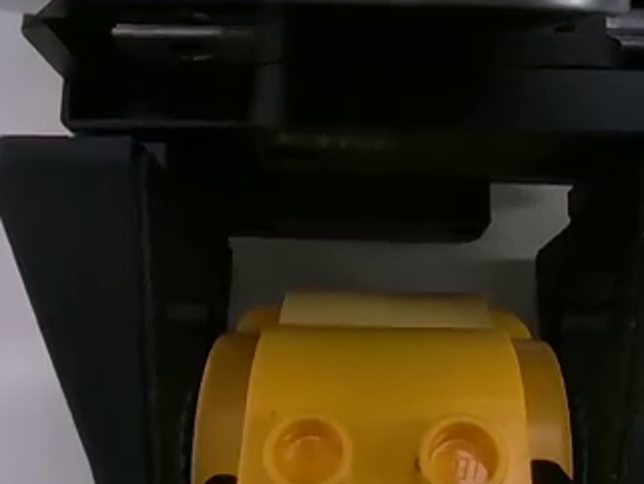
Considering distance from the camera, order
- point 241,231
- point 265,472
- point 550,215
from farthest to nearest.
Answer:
point 550,215 → point 241,231 → point 265,472

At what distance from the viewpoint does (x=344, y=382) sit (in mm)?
93

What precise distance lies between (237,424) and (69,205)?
0.03m

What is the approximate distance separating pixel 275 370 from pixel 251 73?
0.117ft

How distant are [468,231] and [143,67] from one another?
7.5cm

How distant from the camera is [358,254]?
16.4 centimetres

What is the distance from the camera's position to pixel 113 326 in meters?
0.10

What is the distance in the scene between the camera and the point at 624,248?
0.10 m

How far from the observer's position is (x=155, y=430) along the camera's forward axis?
10.1 centimetres

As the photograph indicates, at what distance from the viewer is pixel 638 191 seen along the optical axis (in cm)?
9.2

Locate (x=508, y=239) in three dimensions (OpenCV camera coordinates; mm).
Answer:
(40, 0, 164)

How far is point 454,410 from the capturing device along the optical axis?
0.294 ft

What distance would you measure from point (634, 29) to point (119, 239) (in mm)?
74

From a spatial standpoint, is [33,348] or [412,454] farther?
[33,348]

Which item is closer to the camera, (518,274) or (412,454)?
(412,454)

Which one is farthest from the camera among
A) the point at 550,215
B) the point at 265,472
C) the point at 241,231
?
the point at 550,215

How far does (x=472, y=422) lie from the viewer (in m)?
0.09

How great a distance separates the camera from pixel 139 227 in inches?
3.80

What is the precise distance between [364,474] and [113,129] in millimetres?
50

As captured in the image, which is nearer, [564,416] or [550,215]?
[564,416]

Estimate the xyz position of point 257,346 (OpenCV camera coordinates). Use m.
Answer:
(-0.008, 0.014, 0.106)

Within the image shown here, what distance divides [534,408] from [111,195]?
58 millimetres

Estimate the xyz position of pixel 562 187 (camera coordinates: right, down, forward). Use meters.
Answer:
(0.054, -0.012, 0.171)
